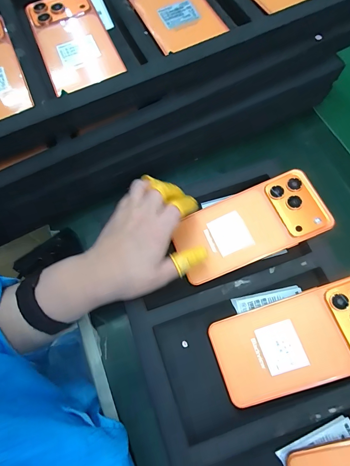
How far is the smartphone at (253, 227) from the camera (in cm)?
31.5
